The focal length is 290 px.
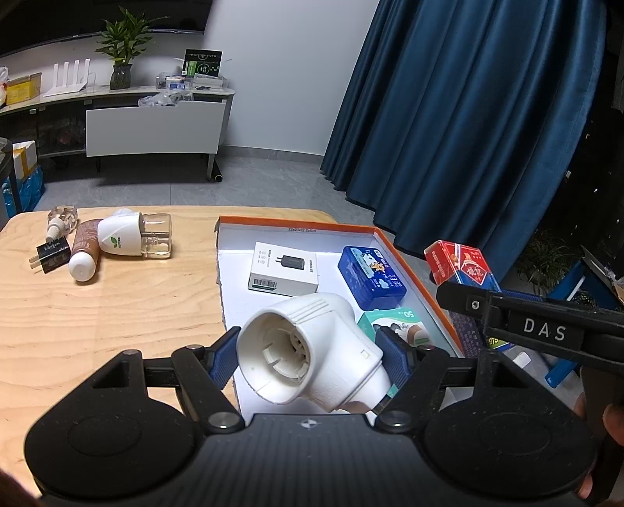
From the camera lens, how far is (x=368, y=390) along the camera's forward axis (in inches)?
4.45

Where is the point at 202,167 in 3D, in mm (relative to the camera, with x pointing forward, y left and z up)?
(1425, 586, 536)

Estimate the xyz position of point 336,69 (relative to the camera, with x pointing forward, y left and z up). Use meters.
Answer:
(1.439, -0.147, 1.175)

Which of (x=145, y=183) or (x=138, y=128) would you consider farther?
(x=145, y=183)

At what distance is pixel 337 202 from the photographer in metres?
1.519

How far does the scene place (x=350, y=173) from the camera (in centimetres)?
159.1

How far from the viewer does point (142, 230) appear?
28.6 centimetres

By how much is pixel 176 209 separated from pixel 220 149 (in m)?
1.399

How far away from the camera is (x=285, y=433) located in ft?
0.181

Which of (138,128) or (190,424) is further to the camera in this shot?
(138,128)

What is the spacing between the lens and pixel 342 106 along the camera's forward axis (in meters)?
1.539

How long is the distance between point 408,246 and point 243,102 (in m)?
1.201

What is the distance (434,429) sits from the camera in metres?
0.053

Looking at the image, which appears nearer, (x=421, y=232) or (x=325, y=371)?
(x=325, y=371)

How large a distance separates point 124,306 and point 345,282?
262mm

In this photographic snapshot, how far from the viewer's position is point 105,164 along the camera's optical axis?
3.936ft

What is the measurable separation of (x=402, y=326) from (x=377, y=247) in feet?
0.506

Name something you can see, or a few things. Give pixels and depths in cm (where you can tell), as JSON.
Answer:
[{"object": "blue tin", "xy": [372, 277], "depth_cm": 34.0}, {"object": "wooden table", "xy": [97, 312], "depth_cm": 23.1}, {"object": "teal box", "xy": [397, 325]}, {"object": "small clear bottle", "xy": [60, 220]}, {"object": "white charger box", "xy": [284, 268], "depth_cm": 31.9}, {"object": "black plug", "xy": [51, 256]}]
